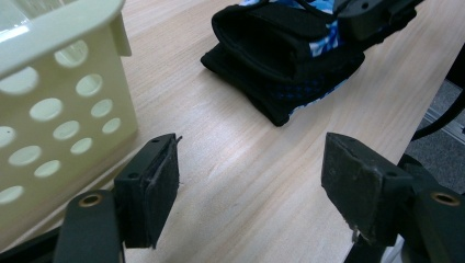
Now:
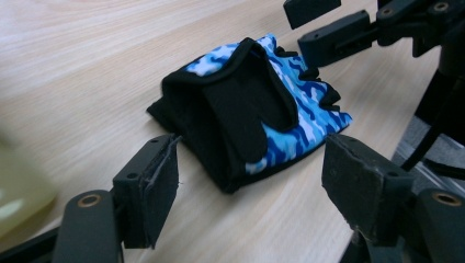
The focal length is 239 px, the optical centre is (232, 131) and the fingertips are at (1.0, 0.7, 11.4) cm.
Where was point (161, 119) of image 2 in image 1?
[214, 67]
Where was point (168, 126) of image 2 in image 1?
[222, 71]
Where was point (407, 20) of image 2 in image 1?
out of view
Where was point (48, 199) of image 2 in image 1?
[130, 131]
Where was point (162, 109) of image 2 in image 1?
[215, 55]
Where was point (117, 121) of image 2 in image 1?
[176, 72]
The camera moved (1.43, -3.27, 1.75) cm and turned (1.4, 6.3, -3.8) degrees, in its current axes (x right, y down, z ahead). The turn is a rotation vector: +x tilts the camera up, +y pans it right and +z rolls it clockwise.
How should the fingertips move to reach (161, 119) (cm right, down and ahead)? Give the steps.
Match in image 1: (214, 67)
Lens distortion: small
With the camera's turn undone = (214, 67) rotated by (-1.4, -6.3, 3.8) degrees = (192, 70)
Disparity in y = 70 - 119 = -49 px
Pixels from centre = 70 - 131 = -61 px
Depth = (focal length * move down - pixels from centre * move ahead) / disparity = (239 * (-3.27) - (-61) * 1.75) / (-49) = (-781.53 - (-106.75)) / (-49) = -674.78 / (-49) = 13.8 cm
Right of the camera = (x - centre x) * depth / focal length = (161 - 232) * 13.8 / 239 = -4.1 cm
Down from the camera = (y - centre y) * depth / focal length = (119 - 131) * 13.8 / 239 = -0.7 cm
From the fingertips = (right, down, depth) - fingertips = (-4.1, -0.7, 13.8) - (1.0, 0.7, 11.4) = (-5.1, -1.4, 2.4) cm
Between the fingers? no
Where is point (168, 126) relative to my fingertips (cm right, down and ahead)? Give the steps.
Match in image 1: (222, 71)
Lens distortion: small
With the camera's turn undone = (222, 71) rotated by (-1.4, -6.3, 3.8) degrees = (199, 75)
Disparity in y = 75 - 126 = -51 px
Pixels from centre = 75 - 131 = -56 px
Depth = (focal length * move down - pixels from centre * move ahead) / disparity = (239 * (-3.27) - (-56) * 1.75) / (-51) = (-781.53 - (-98)) / (-51) = -683.53 / (-51) = 13.4 cm
Right of the camera = (x - centre x) * depth / focal length = (168 - 232) * 13.4 / 239 = -3.6 cm
Down from the camera = (y - centre y) * depth / focal length = (126 - 131) * 13.4 / 239 = -0.3 cm
From the fingertips = (right, down, depth) - fingertips = (-3.6, -0.3, 13.4) - (1.0, 0.7, 11.4) = (-4.6, -1.0, 2.0) cm
Between the fingers? no
